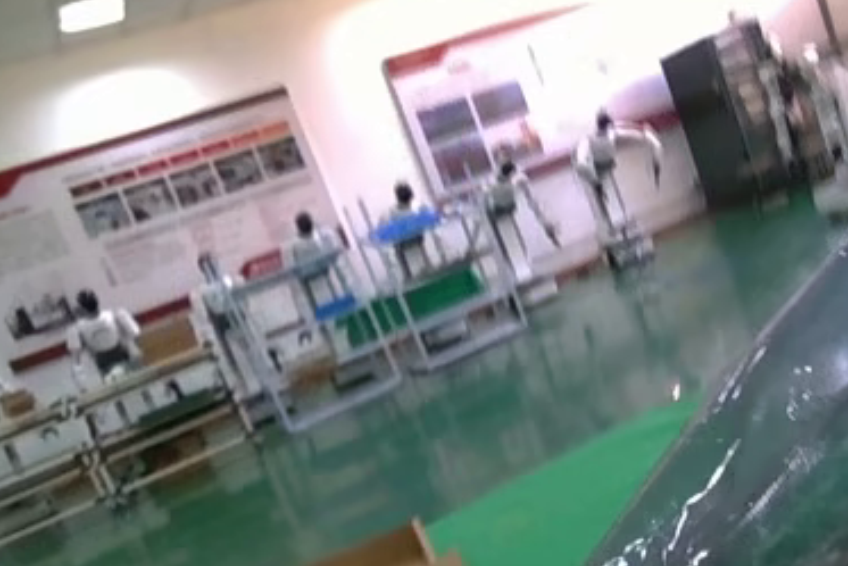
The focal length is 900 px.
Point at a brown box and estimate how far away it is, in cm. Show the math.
Position in the image: (173, 337)
Endpoints: (142, 350), (194, 329)
Size in pixels = √((194 − 142)² + (350 − 329)²) = 56 px
Actual size ≈ 43.3 cm
Distance = focal length × actual size / size in pixels = 900 × 43.3 / 56 = 695.9 cm
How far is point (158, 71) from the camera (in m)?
8.255
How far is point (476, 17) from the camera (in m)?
9.442
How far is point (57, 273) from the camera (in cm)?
795.1
